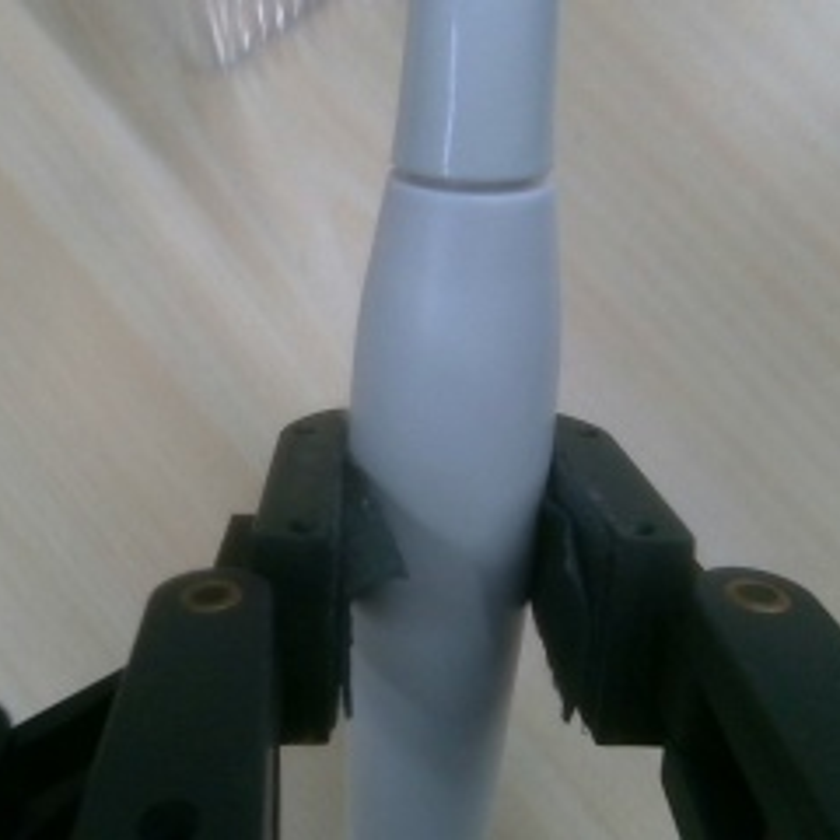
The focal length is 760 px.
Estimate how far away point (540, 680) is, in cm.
19.6
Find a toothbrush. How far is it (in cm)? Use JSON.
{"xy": [456, 323], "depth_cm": 7.7}
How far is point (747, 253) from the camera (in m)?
0.218
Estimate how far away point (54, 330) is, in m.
0.213
